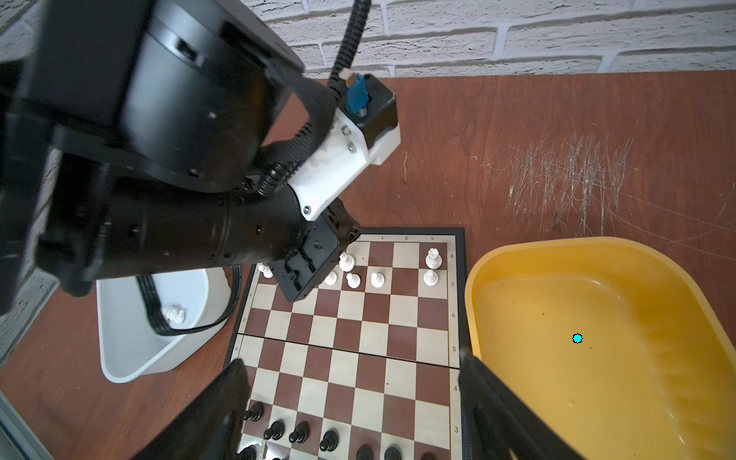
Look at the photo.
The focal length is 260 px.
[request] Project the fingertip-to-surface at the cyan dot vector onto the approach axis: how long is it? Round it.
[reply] 11 centimeters
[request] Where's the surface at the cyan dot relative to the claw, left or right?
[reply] right
